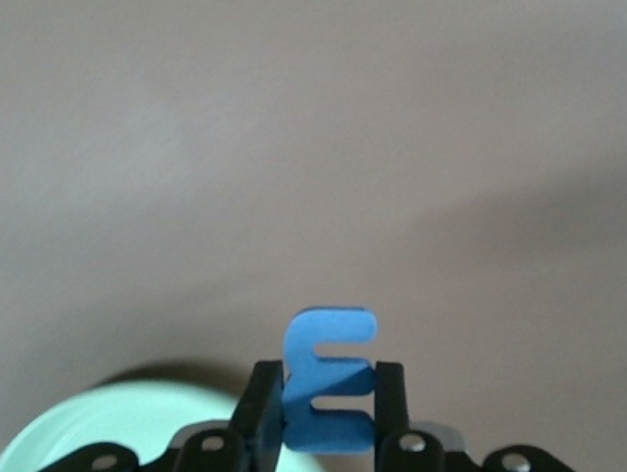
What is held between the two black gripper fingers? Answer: A blue object shaped like a rounded letter E is held between them.
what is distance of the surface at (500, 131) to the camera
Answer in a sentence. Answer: As far as I can tell, the surface at (500, 131) is 279 mm from the camera.
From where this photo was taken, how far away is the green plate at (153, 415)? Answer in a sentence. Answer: The green plate at (153, 415) lies at roughly 333 mm from the camera.
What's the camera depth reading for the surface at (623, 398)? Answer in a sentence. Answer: The distance between the lens and the surface at (623, 398) is 298 mm.
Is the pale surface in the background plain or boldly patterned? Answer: It is plain, with no bold pattern on it.
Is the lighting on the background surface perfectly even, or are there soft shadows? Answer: There are soft, darker shadows across parts of the surface.
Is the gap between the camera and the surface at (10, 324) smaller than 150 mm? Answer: No.
